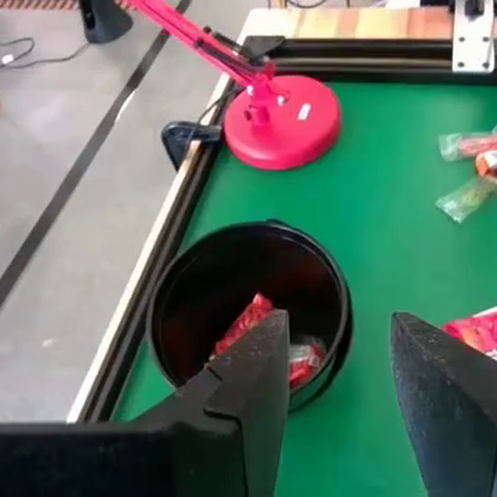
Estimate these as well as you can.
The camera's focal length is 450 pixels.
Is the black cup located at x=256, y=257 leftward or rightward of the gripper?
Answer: Left.
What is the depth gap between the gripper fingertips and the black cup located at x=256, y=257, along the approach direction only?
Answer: 10.5 in.
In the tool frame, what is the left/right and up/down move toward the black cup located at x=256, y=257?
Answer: Left 2.0 in and down 3.2 in.
